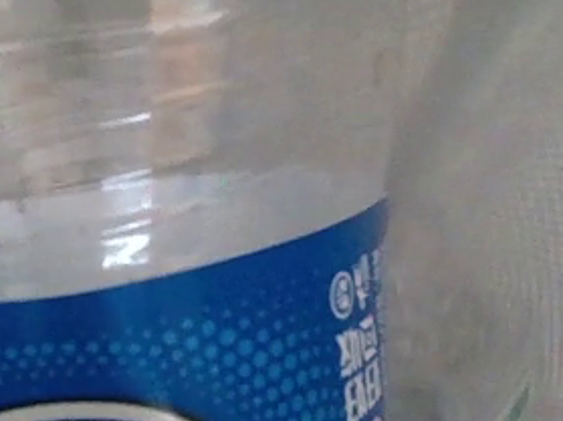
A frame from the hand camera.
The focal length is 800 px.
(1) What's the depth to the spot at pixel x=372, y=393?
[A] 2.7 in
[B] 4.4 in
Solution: [A] 2.7 in
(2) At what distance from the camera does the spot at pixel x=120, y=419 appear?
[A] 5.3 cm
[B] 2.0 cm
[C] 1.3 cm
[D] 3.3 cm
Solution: [A] 5.3 cm
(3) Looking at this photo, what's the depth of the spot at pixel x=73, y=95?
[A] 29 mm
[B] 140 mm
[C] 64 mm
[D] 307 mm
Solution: [C] 64 mm
